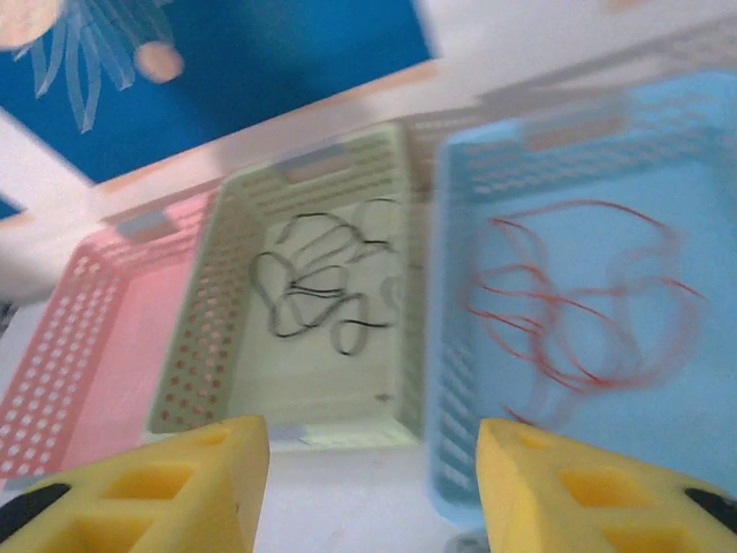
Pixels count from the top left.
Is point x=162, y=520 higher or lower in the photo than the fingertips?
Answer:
lower
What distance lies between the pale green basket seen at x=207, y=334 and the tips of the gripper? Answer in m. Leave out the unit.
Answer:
0.361
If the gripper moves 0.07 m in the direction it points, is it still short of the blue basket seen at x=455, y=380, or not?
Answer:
yes
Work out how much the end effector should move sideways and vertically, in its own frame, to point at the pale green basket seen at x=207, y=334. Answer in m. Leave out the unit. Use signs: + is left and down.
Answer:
0.152, 0.166
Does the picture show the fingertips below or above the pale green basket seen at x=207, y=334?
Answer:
below
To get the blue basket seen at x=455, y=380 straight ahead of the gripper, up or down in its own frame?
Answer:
down
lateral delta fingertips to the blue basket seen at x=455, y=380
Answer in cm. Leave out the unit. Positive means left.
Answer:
-5.6
